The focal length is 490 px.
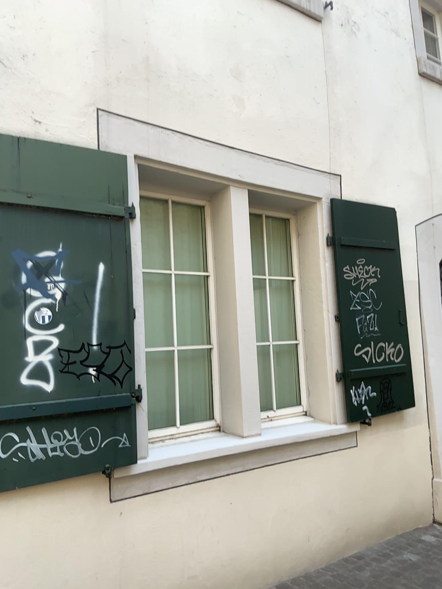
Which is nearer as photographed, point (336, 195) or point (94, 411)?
point (94, 411)

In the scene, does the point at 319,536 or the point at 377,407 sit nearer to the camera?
the point at 319,536

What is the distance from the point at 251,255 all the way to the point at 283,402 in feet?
3.75

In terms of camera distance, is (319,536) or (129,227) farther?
(319,536)

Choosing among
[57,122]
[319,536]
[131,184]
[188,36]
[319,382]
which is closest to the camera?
[57,122]

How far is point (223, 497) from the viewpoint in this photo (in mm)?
2941

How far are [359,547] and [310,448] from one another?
874mm

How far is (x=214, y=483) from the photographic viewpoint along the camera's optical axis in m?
2.92

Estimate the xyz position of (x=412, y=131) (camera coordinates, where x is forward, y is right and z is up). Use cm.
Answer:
(458, 177, 151)

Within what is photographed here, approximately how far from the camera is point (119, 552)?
2.50 m

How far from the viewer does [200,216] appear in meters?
3.47

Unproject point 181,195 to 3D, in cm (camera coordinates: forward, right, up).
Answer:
(329, -27, 65)

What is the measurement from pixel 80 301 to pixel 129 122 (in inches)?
42.9

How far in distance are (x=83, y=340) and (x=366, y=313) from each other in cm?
228

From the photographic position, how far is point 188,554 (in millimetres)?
2744

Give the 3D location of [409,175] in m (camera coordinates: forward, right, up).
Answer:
(4.46, 1.70, 1.07)

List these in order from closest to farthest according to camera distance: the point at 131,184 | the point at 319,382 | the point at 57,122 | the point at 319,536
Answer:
the point at 57,122, the point at 131,184, the point at 319,536, the point at 319,382

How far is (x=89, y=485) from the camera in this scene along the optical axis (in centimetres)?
244

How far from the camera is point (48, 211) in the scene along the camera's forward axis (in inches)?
96.0

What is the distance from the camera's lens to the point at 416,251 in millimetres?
4309

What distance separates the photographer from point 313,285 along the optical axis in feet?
12.4

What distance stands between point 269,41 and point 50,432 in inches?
118

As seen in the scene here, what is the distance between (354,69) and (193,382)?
2925 mm
